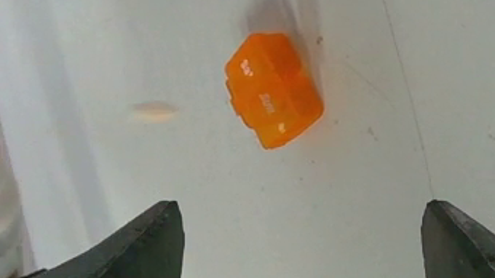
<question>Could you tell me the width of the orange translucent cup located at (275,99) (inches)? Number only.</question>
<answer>1.8</answer>
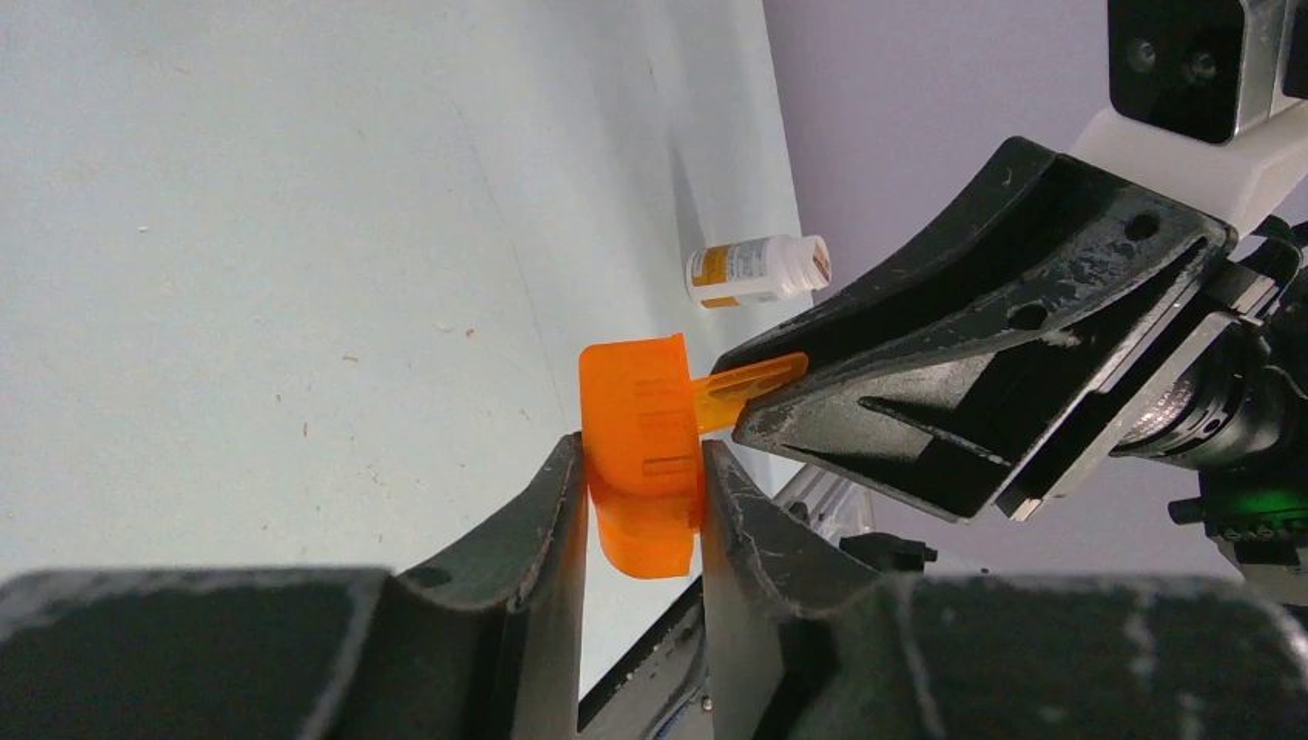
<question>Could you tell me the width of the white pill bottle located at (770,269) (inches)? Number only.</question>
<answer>1.8</answer>
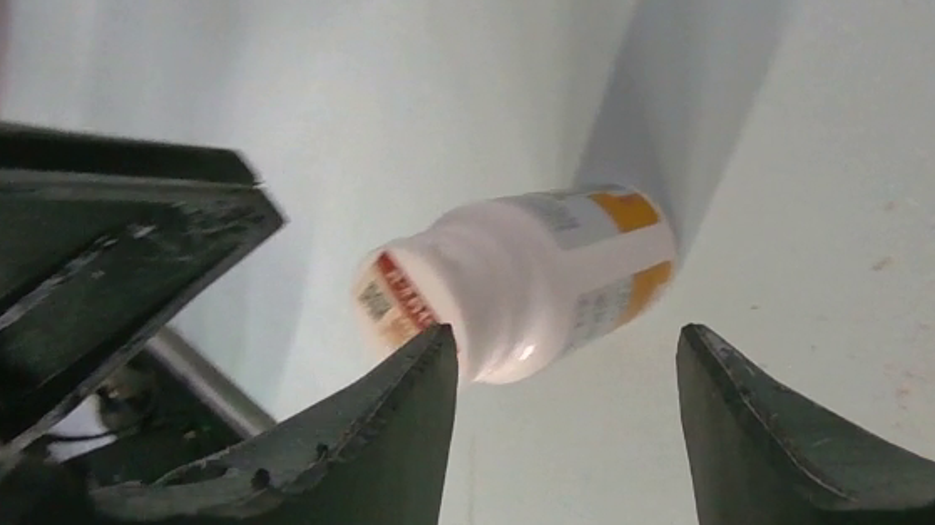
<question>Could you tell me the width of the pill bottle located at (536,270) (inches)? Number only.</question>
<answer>1.8</answer>
